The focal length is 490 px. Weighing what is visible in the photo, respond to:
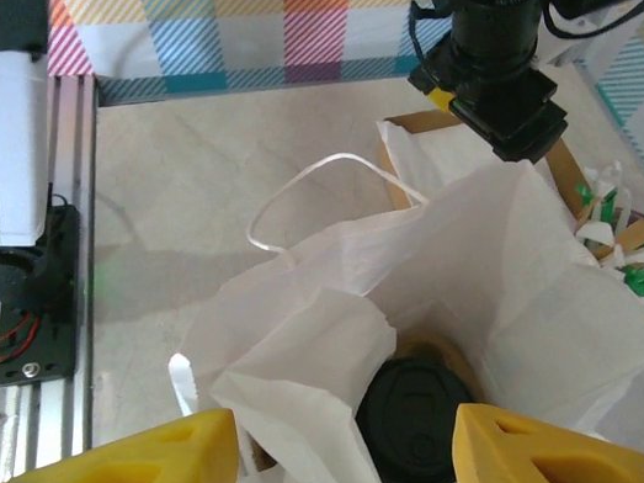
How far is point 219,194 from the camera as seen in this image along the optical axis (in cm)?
58.8

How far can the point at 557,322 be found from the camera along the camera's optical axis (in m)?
0.266

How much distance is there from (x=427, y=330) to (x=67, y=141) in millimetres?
499

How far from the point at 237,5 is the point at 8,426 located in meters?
0.536

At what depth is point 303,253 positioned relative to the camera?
235 millimetres

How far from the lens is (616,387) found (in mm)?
205

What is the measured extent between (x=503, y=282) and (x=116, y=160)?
19.27 inches

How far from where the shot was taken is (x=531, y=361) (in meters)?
0.308

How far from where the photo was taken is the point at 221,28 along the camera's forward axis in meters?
0.650

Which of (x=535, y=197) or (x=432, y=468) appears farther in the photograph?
(x=432, y=468)

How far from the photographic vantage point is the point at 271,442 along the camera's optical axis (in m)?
0.239

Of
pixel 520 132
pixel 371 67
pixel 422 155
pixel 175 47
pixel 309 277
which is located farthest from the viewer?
pixel 371 67

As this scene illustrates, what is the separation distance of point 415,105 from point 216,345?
1.812 ft

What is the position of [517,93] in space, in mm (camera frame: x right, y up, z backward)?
(148, 112, -361)

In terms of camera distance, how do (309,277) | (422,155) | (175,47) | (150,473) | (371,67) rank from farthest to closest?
(371,67) → (175,47) → (422,155) → (309,277) → (150,473)

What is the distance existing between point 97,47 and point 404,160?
427 millimetres

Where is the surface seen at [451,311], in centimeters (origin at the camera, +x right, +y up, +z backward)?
(10.9, -5.9, -40.2)

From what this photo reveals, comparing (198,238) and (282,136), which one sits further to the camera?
(282,136)

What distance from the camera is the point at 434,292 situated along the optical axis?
0.382 meters

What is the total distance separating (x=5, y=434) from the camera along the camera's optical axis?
443mm

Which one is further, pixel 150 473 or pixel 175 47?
pixel 175 47

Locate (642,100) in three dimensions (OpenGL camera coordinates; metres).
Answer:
(0.451, 0.199, -0.666)

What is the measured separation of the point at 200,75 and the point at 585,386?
0.642m
